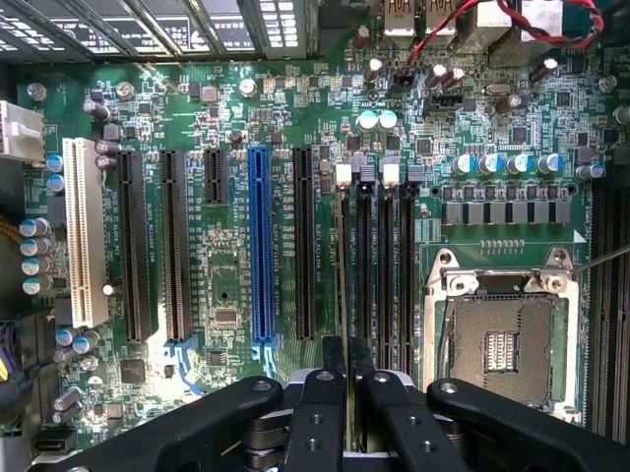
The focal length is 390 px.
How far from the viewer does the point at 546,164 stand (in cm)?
17.9

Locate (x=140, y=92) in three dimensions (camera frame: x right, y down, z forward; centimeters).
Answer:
(-8.4, -7.1, 18.5)

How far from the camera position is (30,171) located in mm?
186

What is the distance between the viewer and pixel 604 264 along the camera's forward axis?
0.619 ft

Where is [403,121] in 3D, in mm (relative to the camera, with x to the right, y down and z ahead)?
(43, -57, 186)

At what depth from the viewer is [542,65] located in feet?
0.569

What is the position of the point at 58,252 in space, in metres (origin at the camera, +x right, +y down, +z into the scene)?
(-0.126, 0.006, 0.189)

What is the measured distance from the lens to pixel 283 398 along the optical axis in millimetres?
99

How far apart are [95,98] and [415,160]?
15.7cm

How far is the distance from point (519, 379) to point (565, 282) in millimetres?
53

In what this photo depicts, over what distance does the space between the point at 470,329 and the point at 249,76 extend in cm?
16.4

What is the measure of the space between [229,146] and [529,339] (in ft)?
0.576

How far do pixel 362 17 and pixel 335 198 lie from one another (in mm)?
85

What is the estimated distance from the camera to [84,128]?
0.186 meters

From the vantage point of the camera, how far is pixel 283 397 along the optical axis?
98mm

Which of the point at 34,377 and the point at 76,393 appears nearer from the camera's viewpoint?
the point at 34,377

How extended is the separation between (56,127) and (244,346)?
0.141m

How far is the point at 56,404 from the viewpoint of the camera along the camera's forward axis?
0.183 meters

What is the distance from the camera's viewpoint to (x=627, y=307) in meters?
0.190
